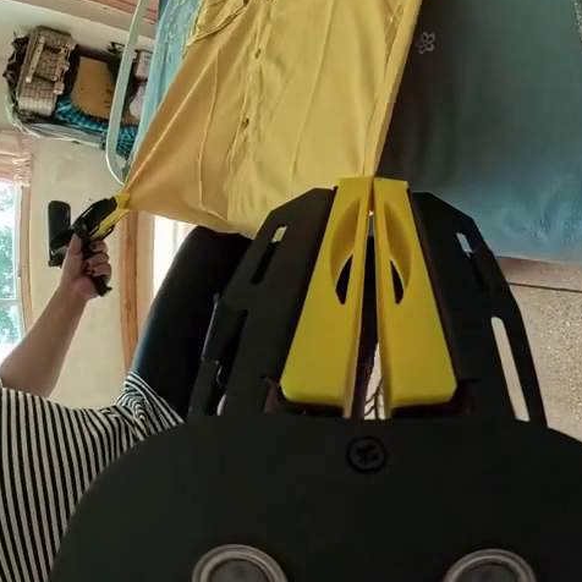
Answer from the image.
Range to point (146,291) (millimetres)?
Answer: 3230 mm.
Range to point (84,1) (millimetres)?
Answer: 1351 mm.
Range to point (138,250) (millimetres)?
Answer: 3228 mm.
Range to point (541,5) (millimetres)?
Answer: 145 mm.
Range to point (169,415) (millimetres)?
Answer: 553 mm.
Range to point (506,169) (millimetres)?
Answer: 203 mm.
